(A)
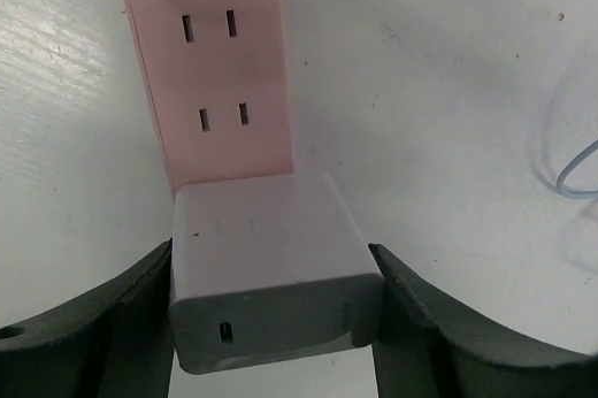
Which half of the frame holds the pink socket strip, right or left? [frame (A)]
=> left
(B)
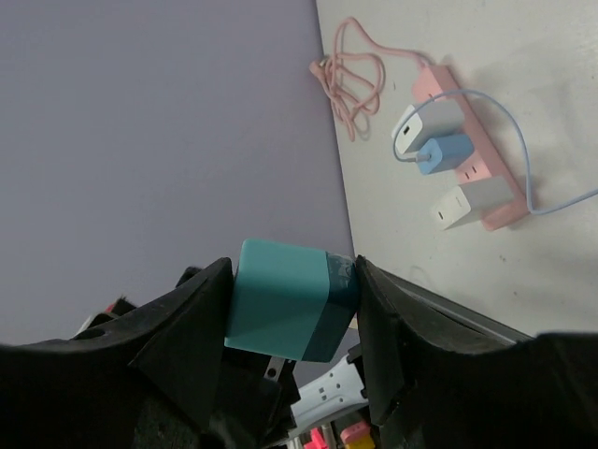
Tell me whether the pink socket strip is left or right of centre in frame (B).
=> right
